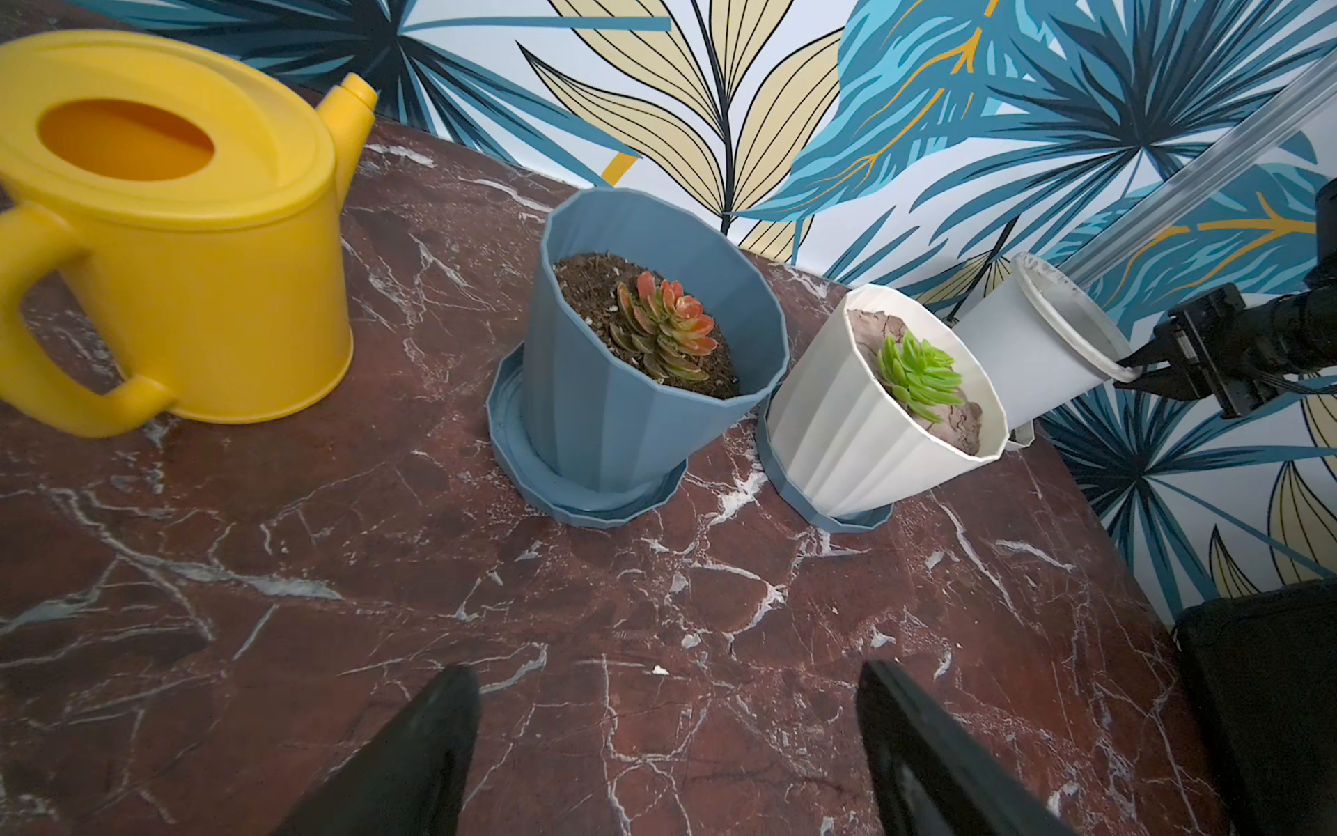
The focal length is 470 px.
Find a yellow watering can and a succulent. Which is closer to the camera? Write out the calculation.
Yellow watering can: pixel (136, 189), depth ≈ 14.8 cm
Succulent: pixel (666, 326), depth ≈ 24.6 cm
Depths: 14.8 < 24.6
Closer: yellow watering can
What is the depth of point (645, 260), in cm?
29.6
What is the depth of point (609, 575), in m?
0.276
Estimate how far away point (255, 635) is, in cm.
19.6
